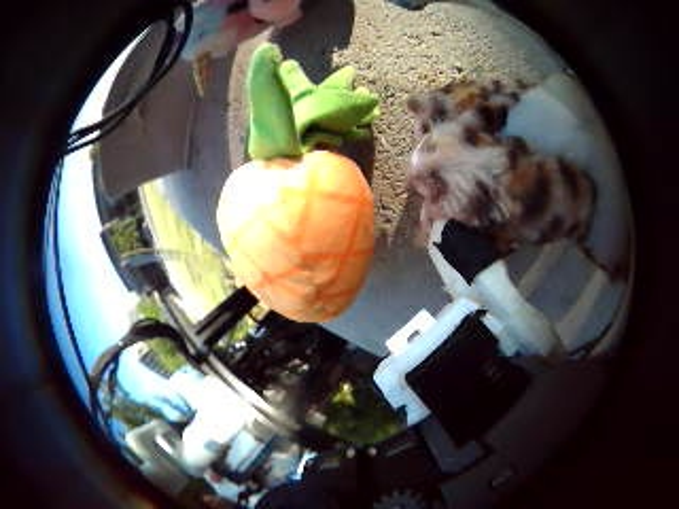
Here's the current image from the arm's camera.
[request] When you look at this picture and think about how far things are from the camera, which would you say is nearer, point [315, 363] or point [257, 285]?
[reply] point [257, 285]
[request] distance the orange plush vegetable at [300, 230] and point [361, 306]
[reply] 14.8 cm
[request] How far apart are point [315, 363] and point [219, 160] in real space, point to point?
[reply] 37.8 cm
